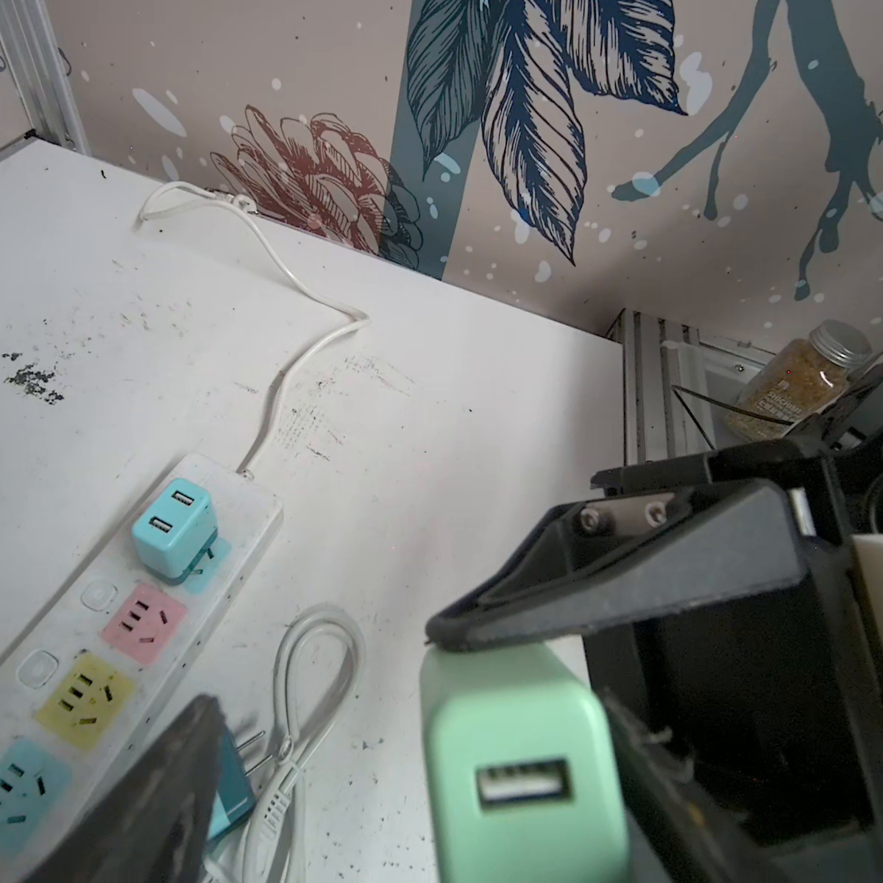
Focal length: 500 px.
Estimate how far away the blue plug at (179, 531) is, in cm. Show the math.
Actual size: about 4.1 cm
Edge pixels: (149, 505), (204, 553)
Size in pixels = sqrt((204 - 149)^2 + (553 - 505)^2) = 73 px
Distance from the camera = focal length * actual size / size in pixels = 500 * 4.1 / 73 = 28.1 cm
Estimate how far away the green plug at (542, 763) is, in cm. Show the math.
Actual size: about 2.5 cm
Edge pixels: (427, 772), (614, 758)
Size in pixels = sqrt((614 - 427)^2 + (772 - 758)^2) = 188 px
Distance from the camera = focal length * actual size / size in pixels = 500 * 2.5 / 188 = 6.6 cm
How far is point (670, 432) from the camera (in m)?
0.483
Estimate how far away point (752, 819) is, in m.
0.105
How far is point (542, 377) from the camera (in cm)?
49.6
